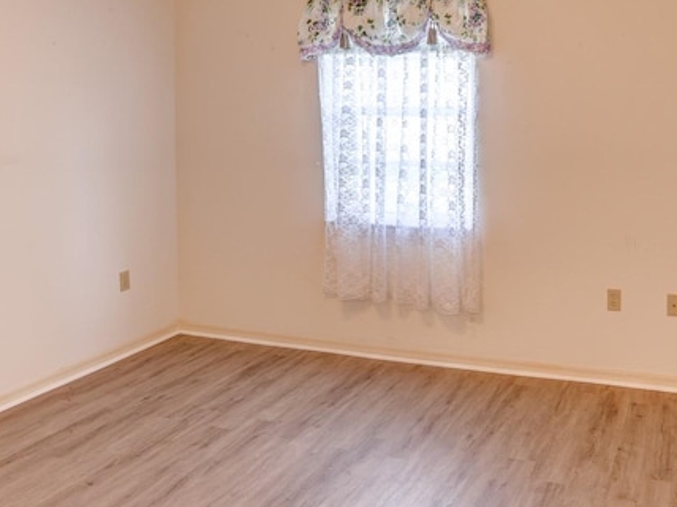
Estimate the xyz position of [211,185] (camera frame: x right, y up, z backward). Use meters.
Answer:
(-0.78, 0.41, -5.01)

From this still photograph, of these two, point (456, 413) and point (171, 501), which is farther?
point (456, 413)

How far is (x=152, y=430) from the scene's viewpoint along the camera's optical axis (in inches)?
143

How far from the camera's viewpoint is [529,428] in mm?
3683

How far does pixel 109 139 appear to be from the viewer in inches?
176

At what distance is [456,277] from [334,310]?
777 millimetres

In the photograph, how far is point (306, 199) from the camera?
4772 mm

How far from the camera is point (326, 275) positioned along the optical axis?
4728 mm

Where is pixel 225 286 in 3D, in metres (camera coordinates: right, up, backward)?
(-0.70, -0.20, -5.06)

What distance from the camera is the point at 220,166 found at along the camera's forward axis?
496 centimetres

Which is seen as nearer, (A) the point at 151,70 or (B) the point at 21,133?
(B) the point at 21,133

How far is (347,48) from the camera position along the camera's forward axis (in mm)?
4486

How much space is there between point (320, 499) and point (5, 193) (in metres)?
2.05

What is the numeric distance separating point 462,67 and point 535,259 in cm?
106

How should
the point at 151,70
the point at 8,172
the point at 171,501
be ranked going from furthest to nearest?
the point at 151,70
the point at 8,172
the point at 171,501

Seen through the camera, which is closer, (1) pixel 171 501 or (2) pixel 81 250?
(1) pixel 171 501

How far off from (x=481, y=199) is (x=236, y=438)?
5.91ft

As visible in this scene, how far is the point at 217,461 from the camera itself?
3320 mm

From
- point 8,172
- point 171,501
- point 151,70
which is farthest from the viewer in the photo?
point 151,70

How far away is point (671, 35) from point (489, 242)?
132 centimetres

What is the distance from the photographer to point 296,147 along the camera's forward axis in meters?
4.75

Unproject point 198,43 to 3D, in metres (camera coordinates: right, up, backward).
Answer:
(-0.84, 1.26, -4.91)

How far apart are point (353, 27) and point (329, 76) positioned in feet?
0.96
